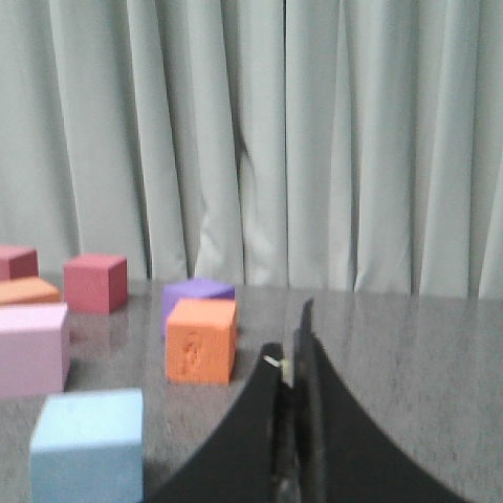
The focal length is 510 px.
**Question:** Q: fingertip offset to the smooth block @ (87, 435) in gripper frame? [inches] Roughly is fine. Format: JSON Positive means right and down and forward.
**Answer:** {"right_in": -5, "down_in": 5, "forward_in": 6}

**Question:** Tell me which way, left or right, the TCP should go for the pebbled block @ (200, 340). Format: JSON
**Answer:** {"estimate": "left"}

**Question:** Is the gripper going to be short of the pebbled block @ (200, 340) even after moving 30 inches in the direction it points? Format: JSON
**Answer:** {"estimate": false}

